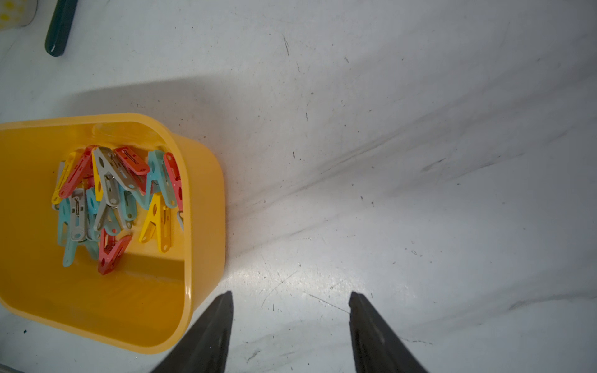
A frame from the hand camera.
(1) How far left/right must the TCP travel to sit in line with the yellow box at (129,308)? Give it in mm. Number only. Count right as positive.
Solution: -153
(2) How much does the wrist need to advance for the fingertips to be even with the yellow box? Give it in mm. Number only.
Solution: 63
